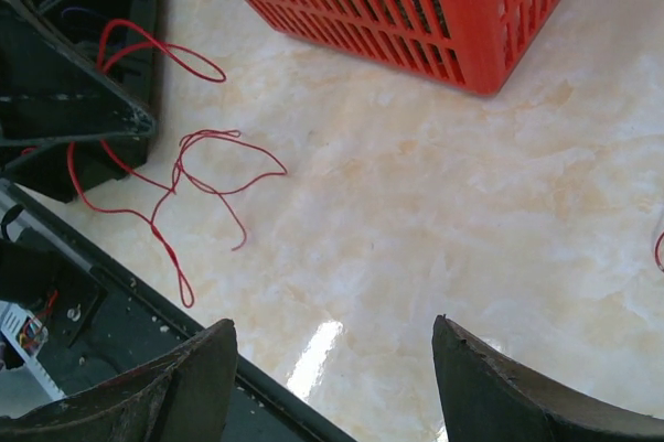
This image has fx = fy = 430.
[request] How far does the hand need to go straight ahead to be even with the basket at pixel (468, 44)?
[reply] Around 189mm.
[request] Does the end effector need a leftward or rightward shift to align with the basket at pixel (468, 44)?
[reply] Right.
